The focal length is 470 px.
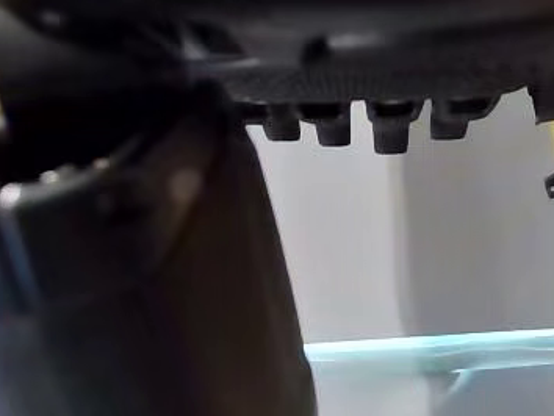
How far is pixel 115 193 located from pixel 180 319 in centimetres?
1.5

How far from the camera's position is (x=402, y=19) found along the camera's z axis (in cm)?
4.5

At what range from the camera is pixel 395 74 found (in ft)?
0.177

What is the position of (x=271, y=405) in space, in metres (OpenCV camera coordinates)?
(0.000, 0.026, 0.064)

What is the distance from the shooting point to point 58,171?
45 mm

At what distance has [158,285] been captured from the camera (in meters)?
0.049

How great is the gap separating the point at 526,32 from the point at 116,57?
0.044 metres

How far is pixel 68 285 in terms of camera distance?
1.82 inches

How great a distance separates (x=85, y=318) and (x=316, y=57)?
3.5 centimetres

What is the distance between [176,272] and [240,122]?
0.066 ft

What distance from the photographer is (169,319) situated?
0.051 m

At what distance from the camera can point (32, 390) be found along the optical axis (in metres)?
0.051

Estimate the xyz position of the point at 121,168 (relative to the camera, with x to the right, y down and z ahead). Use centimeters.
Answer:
(-1.4, -0.4, 4.5)

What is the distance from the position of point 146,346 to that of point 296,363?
27 millimetres

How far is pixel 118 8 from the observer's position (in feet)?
0.160

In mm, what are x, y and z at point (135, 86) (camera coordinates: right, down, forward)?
(-15, -13, 53)

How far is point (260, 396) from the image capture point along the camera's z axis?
0.062m
